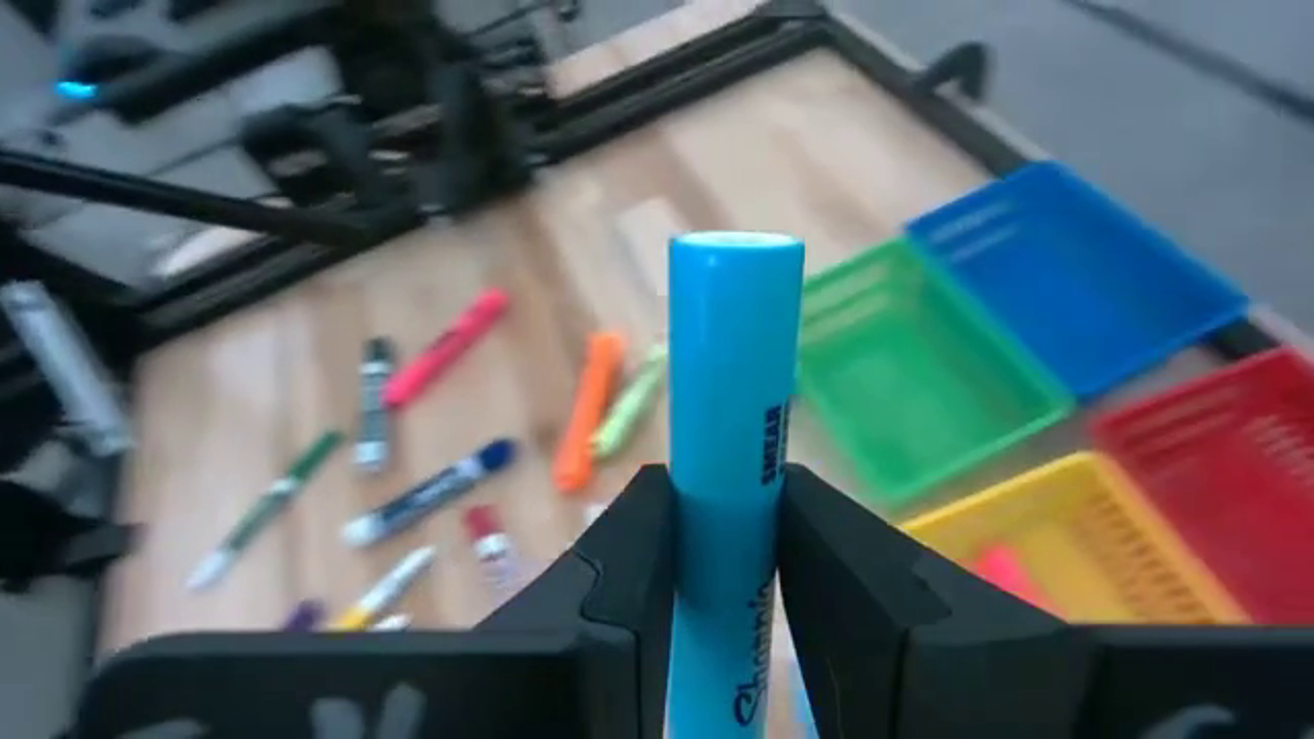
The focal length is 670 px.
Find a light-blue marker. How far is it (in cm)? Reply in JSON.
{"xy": [733, 391], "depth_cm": 8.6}
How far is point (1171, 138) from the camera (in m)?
1.608
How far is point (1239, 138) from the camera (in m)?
1.562
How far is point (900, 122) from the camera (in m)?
0.571
